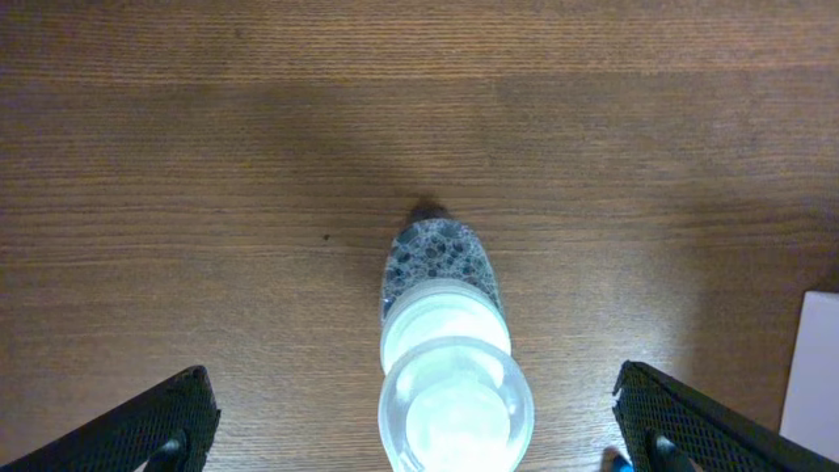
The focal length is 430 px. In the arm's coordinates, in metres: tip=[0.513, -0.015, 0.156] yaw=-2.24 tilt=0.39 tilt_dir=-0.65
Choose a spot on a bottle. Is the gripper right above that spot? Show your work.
Bottle: at (455, 400)
Going straight down, the gripper lands at: (417, 387)
Offset right in the image ~ 0.009 m
Offset up in the image ~ -0.002 m
Image right, in the arm's axes = (cos(yaw), sin(yaw)) = (cos(-2.24), sin(-2.24)) = (-0.620, -0.784)
Image up, in the arm's axes = (-sin(yaw), cos(yaw)) = (0.784, -0.620)
Move = offset right * image right + offset up * image up = 0.009 * (-0.620, -0.784) + (-0.002) * (0.784, -0.620) = (-0.007, -0.006) m
New position = tip + move = (0.513, -0.015) + (-0.007, -0.006) = (0.506, -0.021) m
Distance to move = sqrt((-0.007)**2 + (-0.006)**2) = 0.009 m
Lined up (within 0.02 m)? 0.009 < 0.02, so yes
